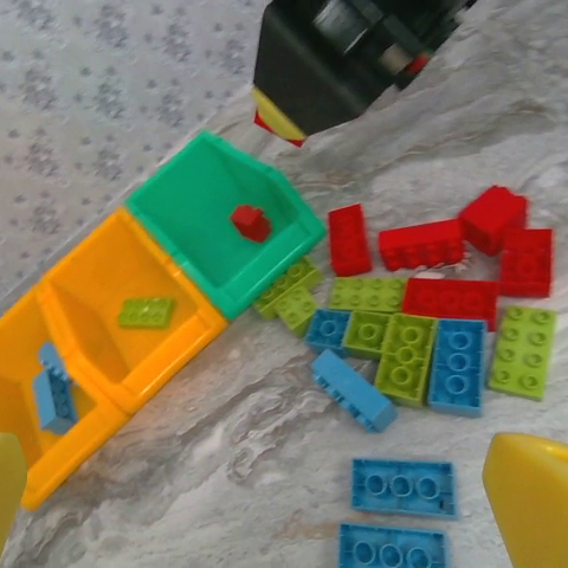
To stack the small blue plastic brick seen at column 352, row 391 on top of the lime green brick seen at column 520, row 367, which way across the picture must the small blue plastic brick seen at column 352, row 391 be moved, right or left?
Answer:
right
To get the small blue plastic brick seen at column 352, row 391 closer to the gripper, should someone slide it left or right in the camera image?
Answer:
left
